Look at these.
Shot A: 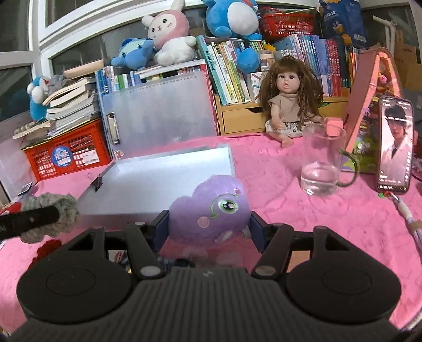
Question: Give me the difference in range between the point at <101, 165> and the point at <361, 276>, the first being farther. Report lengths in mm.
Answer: 530 millimetres

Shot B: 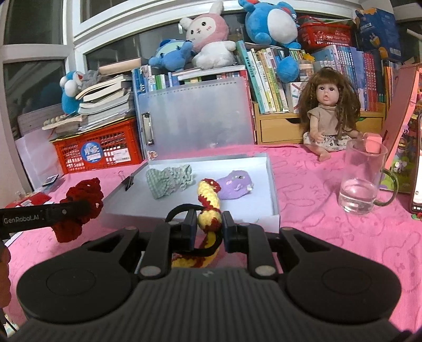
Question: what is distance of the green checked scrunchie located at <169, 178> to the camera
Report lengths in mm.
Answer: 378 millimetres

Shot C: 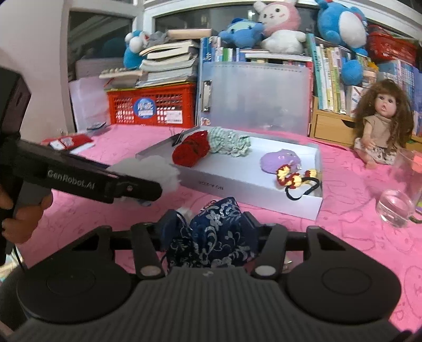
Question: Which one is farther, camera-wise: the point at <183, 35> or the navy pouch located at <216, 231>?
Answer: the point at <183, 35>

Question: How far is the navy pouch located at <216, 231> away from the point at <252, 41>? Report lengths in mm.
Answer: 624 millimetres

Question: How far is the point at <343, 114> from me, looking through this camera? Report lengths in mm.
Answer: 488 millimetres

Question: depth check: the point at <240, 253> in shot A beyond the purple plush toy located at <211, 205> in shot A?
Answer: yes

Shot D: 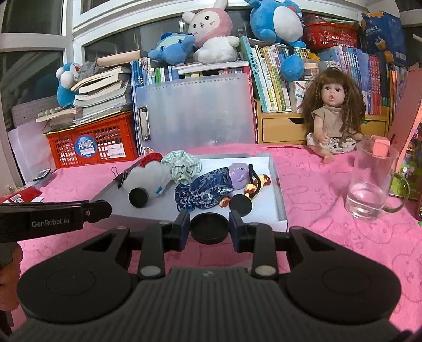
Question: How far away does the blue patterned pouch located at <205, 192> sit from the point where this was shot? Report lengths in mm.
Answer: 277 millimetres

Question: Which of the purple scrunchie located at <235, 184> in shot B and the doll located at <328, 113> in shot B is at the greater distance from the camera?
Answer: the doll

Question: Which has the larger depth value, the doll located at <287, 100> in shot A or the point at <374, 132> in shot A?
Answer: the doll located at <287, 100> in shot A

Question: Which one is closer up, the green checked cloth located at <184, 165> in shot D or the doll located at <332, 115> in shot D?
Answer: the green checked cloth

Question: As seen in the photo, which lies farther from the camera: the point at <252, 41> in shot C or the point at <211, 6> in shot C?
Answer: the point at <211, 6> in shot C

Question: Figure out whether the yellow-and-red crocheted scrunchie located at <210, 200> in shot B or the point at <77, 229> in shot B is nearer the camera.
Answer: the yellow-and-red crocheted scrunchie located at <210, 200> in shot B

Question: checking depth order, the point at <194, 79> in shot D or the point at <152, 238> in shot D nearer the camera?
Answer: the point at <152, 238> in shot D

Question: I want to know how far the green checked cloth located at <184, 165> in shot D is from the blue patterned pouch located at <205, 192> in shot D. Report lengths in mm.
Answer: 98 millimetres

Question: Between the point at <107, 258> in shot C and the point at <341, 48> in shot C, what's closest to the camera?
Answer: the point at <107, 258> in shot C

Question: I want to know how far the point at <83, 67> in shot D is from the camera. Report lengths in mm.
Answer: 504 millimetres

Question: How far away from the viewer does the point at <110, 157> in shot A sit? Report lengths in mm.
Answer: 595 millimetres

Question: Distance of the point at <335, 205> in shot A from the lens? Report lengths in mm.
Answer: 252 millimetres

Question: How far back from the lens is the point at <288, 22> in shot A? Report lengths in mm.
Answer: 514 millimetres

